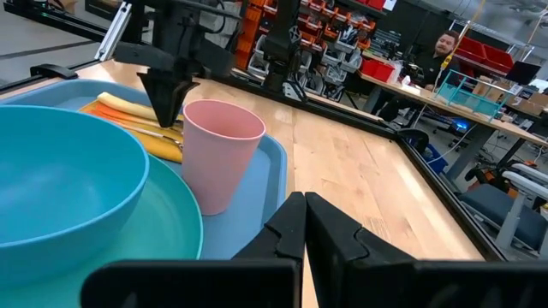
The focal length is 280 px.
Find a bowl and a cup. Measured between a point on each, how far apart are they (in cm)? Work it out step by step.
Bowl: at (74, 161), depth ≈ 25.9 cm
Cup: at (227, 152), depth ≈ 25.6 cm
Offset in the image plane ≈ 14.5 cm
Depth offset = 25.9 - 25.6 = 0.3 cm
Total distance = √(offset in the image plane² + depth offset²) = √(14.5² + 0.3²) = 14.5 cm
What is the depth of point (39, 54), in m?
2.135
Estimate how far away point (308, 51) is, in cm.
209.1
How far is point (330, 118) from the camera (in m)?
0.733
